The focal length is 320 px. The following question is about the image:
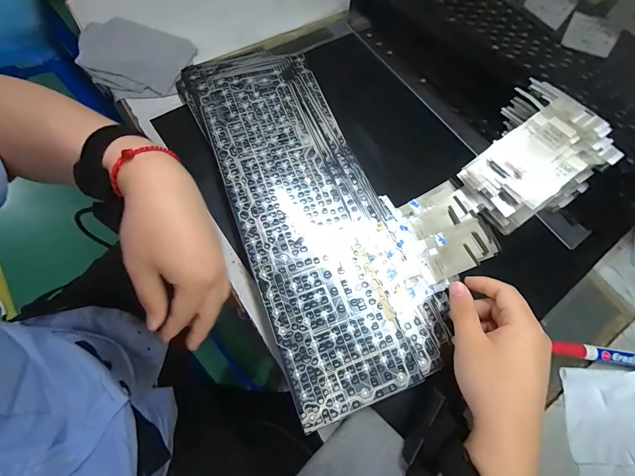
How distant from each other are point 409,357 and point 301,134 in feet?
0.94

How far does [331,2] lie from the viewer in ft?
1.81

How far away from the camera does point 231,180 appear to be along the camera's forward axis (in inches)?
14.54

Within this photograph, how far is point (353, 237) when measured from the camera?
35.3 cm

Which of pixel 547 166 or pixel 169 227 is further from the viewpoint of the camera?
pixel 547 166

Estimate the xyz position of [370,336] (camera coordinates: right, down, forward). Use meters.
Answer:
(0.052, 0.097, 0.315)

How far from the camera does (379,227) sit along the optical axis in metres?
0.36

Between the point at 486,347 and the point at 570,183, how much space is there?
0.774ft

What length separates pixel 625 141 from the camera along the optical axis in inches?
13.40

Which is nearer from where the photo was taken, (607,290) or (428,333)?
(428,333)

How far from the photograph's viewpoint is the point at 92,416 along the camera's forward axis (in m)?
0.33

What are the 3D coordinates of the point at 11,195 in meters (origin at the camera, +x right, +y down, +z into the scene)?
(-1.029, -0.143, 1.073)

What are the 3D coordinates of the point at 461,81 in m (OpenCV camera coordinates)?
(0.207, -0.224, 0.458)

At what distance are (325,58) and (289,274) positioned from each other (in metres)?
0.36

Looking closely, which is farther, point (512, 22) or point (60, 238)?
point (60, 238)

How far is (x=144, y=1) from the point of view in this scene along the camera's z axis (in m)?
0.49

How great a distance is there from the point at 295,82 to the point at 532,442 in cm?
45.6

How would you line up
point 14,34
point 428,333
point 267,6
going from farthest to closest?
1. point 14,34
2. point 267,6
3. point 428,333

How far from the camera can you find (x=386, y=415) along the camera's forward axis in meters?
0.31

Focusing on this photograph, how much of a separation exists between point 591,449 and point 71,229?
1.50m

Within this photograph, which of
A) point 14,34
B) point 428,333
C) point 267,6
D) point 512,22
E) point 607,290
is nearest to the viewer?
point 428,333

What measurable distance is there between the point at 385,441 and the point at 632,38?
1.772ft

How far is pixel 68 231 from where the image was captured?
46.67 inches
